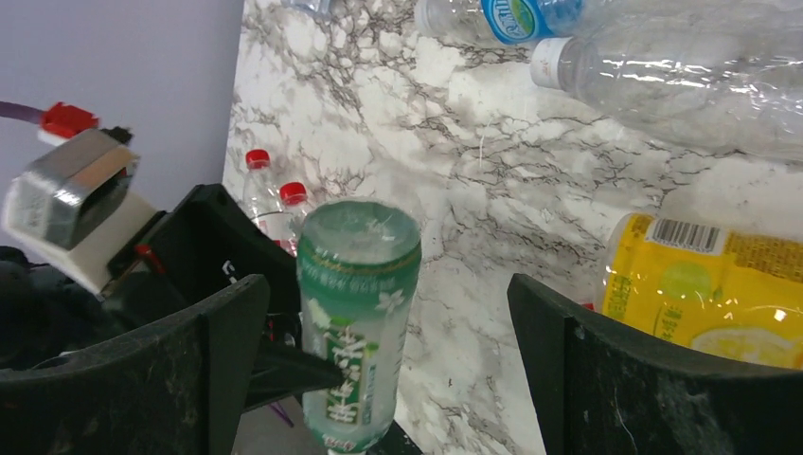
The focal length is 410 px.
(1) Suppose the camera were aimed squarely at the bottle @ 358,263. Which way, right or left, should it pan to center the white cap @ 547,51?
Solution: right
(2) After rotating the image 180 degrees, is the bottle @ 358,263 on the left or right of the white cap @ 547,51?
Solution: right
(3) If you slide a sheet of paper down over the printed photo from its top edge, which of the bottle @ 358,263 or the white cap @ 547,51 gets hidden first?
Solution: the white cap
